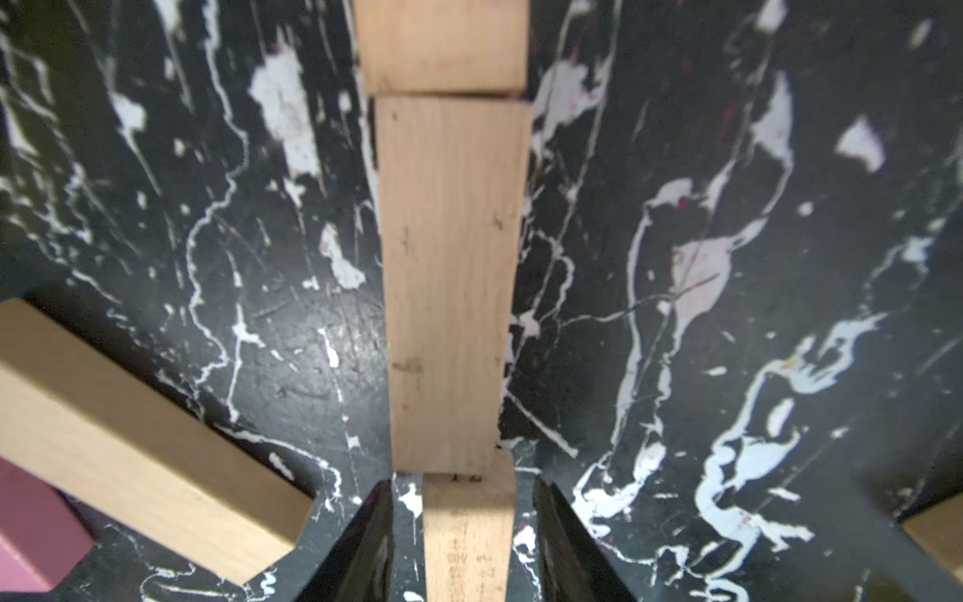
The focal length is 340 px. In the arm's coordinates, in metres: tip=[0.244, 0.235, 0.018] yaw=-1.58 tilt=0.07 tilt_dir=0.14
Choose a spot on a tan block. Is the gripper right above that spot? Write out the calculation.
Tan block: at (466, 548)
Going straight down, the gripper lands at: (469, 497)
Gap right in the image ≈ -0.001 m
Gap up in the image ≈ -0.005 m
Image right, in the arm's axes = (cos(yaw), sin(yaw)) = (cos(-1.58), sin(-1.58)) = (-0.009, -1.000)
Image up, in the arm's axes = (-sin(yaw), cos(yaw)) = (1.000, -0.009)
Move = gap right × image right + gap up × image up = -0.001 × (-0.009, -1.000) + (-0.005) × (1.000, -0.009) = (-0.005, 0.001) m
New position = tip + move = (0.244, 0.235) + (-0.005, 0.001) = (0.239, 0.236) m
Length of the move = √((-0.005)² + 0.001²) = 0.005 m
Lined up (within 0.02 m)? 0.005 < 0.02, so yes
